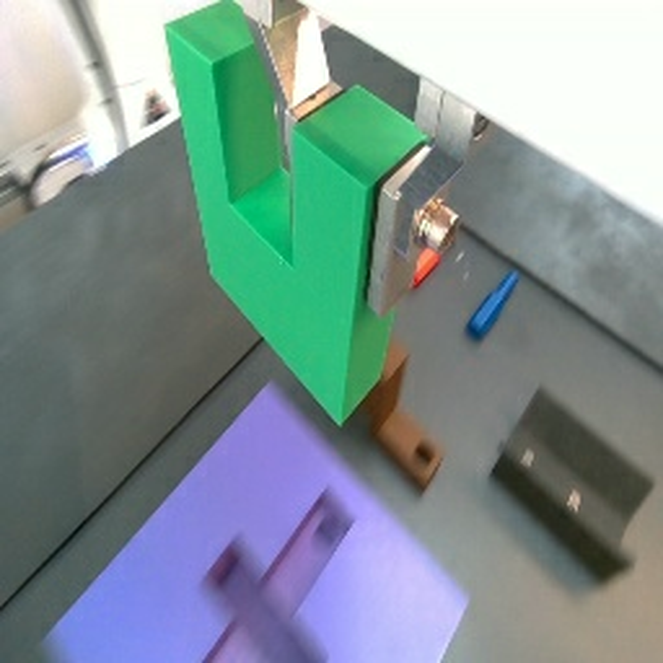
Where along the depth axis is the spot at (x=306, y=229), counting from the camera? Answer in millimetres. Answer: The spot at (x=306, y=229) is at a depth of 145 mm.
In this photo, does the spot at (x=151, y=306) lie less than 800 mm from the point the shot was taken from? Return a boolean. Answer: true
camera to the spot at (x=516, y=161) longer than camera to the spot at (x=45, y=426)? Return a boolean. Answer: true
